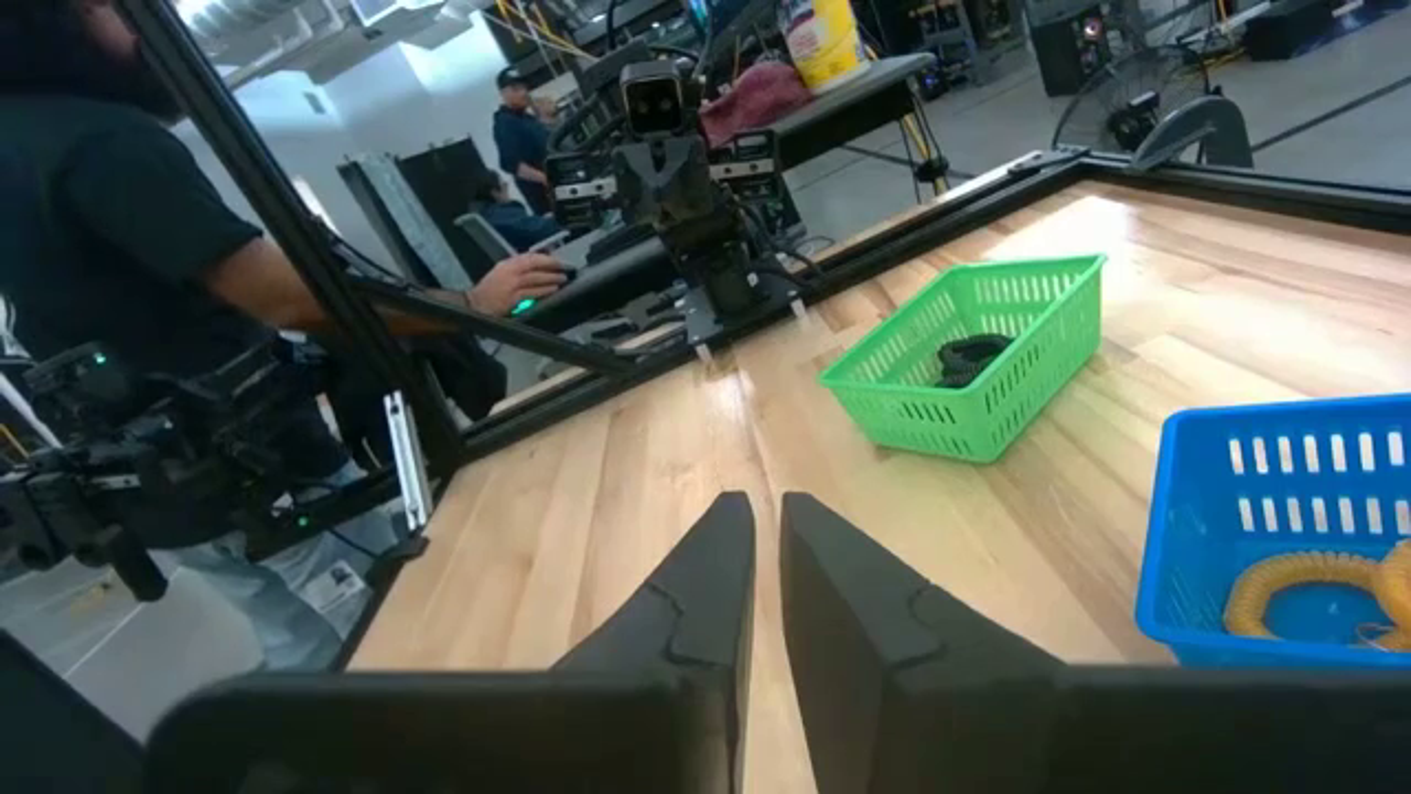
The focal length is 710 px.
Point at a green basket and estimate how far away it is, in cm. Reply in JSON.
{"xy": [957, 431], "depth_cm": 37.5}
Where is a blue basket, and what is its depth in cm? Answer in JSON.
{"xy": [1282, 475], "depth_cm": 25.8}
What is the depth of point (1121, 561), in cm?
29.6
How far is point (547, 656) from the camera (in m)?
0.42
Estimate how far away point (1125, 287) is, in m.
0.49
